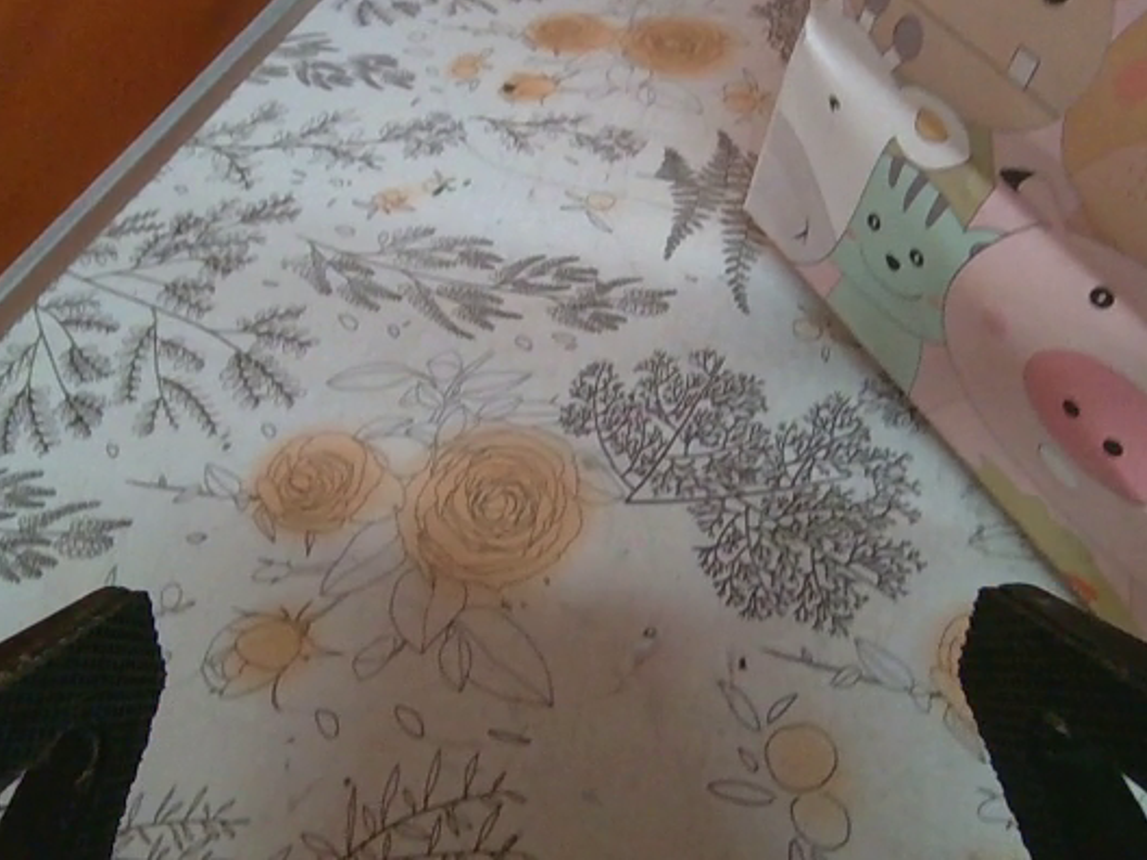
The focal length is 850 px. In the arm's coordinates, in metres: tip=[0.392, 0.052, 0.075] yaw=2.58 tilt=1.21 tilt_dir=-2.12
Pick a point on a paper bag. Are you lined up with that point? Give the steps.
Paper bag: pixel (1002, 211)
Spot straight below the gripper: (575, 797)
Error right in the picture ≈ 0.079 m
Error up in the picture ≈ 0.076 m
Picture right, in the arm's axes = (cos(yaw), sin(yaw)) = (cos(2.58), sin(2.58)) = (-0.846, 0.533)
Picture up, in the arm's axes = (-sin(yaw), cos(yaw)) = (-0.533, -0.846)
Move = error right · picture right + error up · picture up = 0.079 · (-0.846, 0.533) + 0.076 · (-0.533, -0.846) = (-0.107, -0.022) m
New position = tip + move = (0.392, 0.052) + (-0.107, -0.022) = (0.285, 0.030) m
Length of the move = √((-0.107)² + (-0.022)²) = 0.109 m
Lined up (within 0.02 m)? 0.109 ≥ 0.02, so no
